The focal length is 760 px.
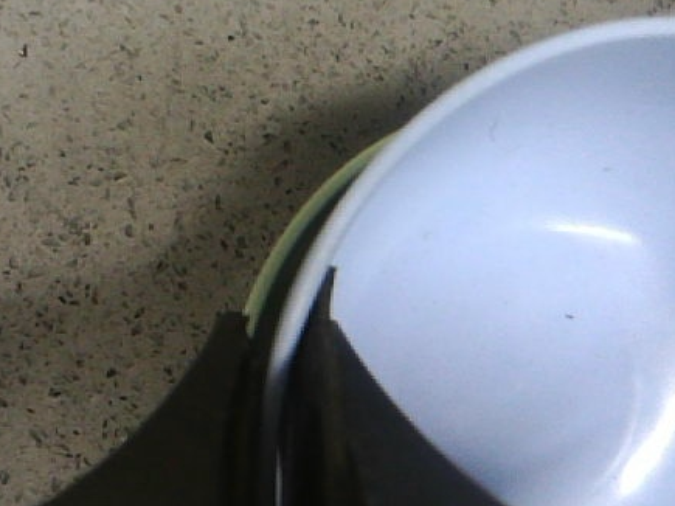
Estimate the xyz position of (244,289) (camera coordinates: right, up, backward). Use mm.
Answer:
(-24, -9, -195)

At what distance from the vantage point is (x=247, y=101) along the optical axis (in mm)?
203

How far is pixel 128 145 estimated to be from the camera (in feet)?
0.637

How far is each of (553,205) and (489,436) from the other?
50 mm

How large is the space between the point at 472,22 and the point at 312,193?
7.1 cm

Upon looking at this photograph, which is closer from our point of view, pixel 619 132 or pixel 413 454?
pixel 413 454

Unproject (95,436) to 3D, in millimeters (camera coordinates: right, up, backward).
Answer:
(-57, -43, -182)

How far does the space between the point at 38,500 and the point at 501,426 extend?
106 mm

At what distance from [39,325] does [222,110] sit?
7.2 centimetres

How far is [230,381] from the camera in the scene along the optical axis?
9.1 centimetres

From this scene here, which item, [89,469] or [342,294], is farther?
[89,469]

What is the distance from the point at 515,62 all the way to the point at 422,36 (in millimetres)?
106

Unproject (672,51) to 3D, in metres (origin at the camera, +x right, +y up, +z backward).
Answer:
(0.054, 0.033, -0.127)

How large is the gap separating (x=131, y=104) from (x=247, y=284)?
56mm

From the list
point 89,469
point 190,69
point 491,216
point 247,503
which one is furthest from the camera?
point 190,69

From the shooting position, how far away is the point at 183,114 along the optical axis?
0.199 metres

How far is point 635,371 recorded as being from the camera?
17.2 cm

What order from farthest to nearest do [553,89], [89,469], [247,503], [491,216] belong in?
1. [89,469]
2. [491,216]
3. [553,89]
4. [247,503]

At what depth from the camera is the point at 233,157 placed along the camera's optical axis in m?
0.200

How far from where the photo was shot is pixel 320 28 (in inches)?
8.34

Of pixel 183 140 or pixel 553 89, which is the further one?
pixel 183 140

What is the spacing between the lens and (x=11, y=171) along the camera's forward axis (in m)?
0.186

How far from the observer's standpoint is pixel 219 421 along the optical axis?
8.2 centimetres
